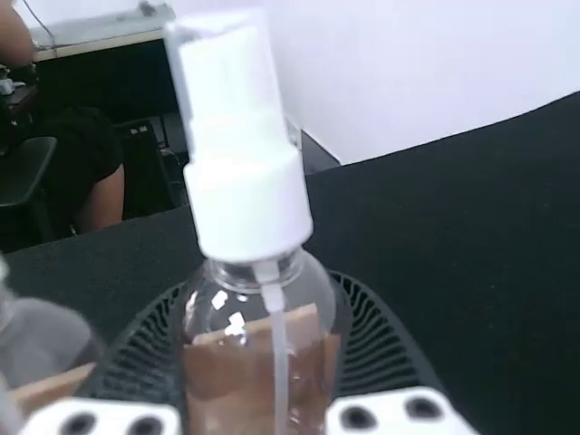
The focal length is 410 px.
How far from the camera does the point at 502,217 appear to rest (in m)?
0.251

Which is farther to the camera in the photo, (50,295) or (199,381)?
(50,295)

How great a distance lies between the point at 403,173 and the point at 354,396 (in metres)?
0.223

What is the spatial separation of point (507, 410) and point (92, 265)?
0.216m

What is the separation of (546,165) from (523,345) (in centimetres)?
16.5

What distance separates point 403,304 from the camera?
0.651 ft

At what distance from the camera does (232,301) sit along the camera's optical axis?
0.322 feet

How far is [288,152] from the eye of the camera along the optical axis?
9.0 centimetres

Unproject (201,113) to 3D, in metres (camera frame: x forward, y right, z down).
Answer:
(0.083, -0.017, -0.020)

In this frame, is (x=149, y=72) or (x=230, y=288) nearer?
(x=230, y=288)

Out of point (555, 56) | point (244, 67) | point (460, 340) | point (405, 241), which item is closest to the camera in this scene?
point (244, 67)

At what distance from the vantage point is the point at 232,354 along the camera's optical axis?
0.097m

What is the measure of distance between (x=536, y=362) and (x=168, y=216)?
8.39 inches

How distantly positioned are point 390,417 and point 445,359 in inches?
4.54

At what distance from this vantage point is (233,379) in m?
0.098

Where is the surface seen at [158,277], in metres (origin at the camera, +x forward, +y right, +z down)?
(0.228, -0.070, 0.037)

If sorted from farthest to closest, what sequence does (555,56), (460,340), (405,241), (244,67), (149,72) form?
(149,72), (555,56), (405,241), (460,340), (244,67)

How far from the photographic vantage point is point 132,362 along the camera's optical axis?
8.6 cm

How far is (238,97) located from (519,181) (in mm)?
259

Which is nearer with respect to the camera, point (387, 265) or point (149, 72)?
point (387, 265)

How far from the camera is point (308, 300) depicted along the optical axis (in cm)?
10.0

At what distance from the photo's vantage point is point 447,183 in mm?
279

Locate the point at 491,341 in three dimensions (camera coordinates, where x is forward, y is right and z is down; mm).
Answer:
(181, 90, 57)
